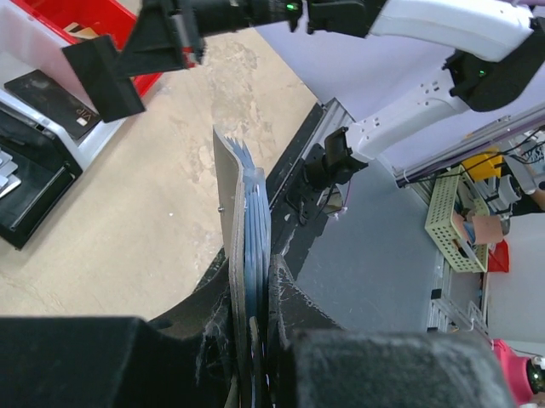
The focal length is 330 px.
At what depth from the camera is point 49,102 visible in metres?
0.441

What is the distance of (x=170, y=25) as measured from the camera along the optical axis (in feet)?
1.031

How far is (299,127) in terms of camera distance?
2.563ft

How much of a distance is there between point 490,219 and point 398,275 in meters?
0.372

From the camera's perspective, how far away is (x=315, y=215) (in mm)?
696

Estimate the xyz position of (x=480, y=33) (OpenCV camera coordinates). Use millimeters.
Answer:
(228, -194, 365)

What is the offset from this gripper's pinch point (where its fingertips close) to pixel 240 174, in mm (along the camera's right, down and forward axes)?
(-7, -39, -6)

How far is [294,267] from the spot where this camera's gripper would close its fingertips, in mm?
476

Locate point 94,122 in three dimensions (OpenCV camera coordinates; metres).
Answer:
(-0.260, -0.120, 0.469)

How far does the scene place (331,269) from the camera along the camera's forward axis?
26.57 inches

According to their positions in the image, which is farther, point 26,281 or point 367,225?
point 367,225

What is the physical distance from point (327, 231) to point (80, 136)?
480 mm

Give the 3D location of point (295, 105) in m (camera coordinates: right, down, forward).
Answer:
(0.044, -0.245, 0.800)

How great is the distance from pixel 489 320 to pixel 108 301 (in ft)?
10.424

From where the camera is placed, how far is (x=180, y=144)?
564mm

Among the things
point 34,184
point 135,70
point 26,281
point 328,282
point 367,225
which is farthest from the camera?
point 367,225

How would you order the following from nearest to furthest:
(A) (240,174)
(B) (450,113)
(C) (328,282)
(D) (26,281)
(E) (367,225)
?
1. (A) (240,174)
2. (D) (26,281)
3. (B) (450,113)
4. (C) (328,282)
5. (E) (367,225)

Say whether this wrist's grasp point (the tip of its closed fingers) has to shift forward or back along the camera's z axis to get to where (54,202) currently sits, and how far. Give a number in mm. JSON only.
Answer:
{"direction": "forward", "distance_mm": 242}

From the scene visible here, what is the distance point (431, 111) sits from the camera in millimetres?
498

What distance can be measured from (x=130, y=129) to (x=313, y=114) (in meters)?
0.468

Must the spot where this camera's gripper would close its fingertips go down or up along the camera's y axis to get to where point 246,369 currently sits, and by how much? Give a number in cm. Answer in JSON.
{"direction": "down", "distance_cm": 2.5}

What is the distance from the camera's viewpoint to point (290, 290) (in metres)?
0.100

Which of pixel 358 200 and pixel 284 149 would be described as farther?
pixel 358 200

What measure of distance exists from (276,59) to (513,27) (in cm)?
55.0

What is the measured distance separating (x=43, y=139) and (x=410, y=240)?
0.835 metres

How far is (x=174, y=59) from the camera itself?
343 mm

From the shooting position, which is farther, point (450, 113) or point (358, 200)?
point (358, 200)
